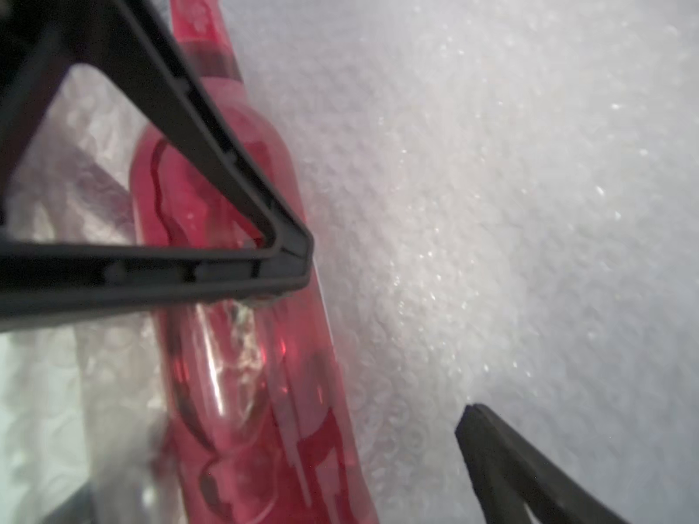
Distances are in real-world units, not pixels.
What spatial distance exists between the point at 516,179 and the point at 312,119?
0.093 meters

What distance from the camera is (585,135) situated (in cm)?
13.4

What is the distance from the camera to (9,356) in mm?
124

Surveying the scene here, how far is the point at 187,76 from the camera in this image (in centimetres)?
6.1

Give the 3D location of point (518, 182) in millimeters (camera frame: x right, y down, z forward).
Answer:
(71, -32, 131)

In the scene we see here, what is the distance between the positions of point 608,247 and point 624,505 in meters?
0.087

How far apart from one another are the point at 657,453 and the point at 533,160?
0.361 feet

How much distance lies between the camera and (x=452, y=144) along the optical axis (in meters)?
0.134

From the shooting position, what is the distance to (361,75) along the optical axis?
0.456 ft

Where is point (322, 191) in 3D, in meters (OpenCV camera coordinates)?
(-0.013, -0.030, 0.132)

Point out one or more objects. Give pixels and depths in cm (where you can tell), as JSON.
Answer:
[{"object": "wine bottle", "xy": [235, 363]}, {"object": "bubble wrap", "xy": [544, 227], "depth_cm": 12.8}]

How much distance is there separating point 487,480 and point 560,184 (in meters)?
0.109

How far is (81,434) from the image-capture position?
11.9cm

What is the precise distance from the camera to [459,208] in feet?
0.426

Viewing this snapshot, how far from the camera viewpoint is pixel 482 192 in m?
0.131

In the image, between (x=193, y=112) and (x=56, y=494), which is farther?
(x=56, y=494)

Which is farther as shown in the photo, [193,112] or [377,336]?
[377,336]
